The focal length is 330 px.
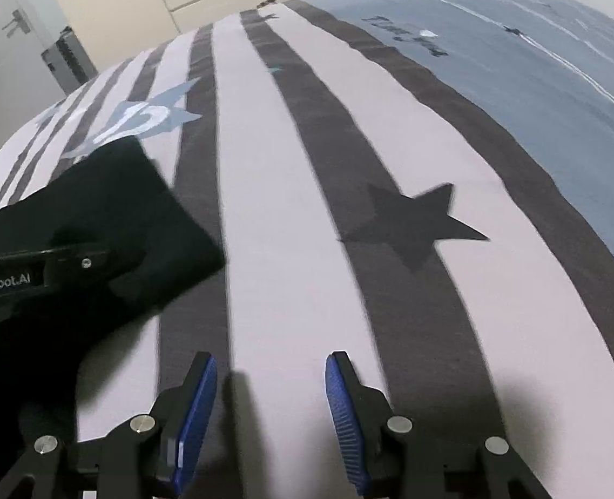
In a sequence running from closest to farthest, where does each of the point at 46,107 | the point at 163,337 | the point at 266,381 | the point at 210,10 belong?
the point at 266,381, the point at 163,337, the point at 210,10, the point at 46,107

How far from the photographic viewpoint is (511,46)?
286 mm

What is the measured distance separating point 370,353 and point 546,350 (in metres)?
0.076

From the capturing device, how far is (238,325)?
144mm

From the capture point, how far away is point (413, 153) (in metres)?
0.191

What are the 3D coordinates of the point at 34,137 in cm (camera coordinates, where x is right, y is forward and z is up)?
(-55.1, 49.3, 24.8)

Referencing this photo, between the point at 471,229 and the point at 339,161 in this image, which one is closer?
the point at 471,229

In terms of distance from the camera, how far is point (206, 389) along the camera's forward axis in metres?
0.094

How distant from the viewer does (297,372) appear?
12.5 cm

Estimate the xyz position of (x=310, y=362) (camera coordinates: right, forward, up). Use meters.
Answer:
(0.002, 0.127, -0.044)

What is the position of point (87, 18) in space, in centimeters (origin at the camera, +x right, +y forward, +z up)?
(-80.2, 85.3, 93.2)

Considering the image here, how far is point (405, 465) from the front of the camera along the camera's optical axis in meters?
0.061

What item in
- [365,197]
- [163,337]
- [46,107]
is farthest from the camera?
[46,107]

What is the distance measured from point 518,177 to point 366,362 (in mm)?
139

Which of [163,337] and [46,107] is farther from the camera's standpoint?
[46,107]

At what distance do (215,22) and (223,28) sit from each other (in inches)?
4.07

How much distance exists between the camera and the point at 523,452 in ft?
0.280

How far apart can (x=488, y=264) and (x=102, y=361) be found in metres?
0.198

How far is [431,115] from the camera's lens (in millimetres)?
213

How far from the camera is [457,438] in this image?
9.6cm

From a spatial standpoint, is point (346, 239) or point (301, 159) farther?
point (301, 159)

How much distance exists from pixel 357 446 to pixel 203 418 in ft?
0.152

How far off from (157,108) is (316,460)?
0.384m
